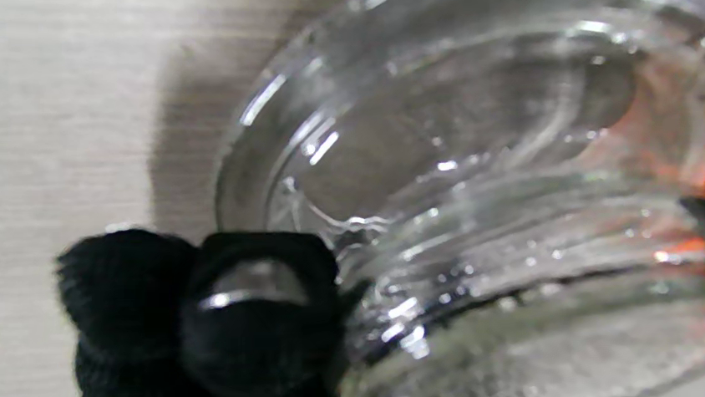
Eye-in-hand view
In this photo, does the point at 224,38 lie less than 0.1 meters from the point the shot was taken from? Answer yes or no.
Yes.

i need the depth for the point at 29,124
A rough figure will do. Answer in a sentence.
The distance from the camera to the point at 29,124 is 0.08 meters.

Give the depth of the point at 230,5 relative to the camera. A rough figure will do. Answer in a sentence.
The camera sees the point at 230,5 at a depth of 0.07 meters.

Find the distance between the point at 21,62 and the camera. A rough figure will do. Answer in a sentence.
From the lens, the point at 21,62 is about 0.07 meters away.

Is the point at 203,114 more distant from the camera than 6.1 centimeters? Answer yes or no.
Yes.

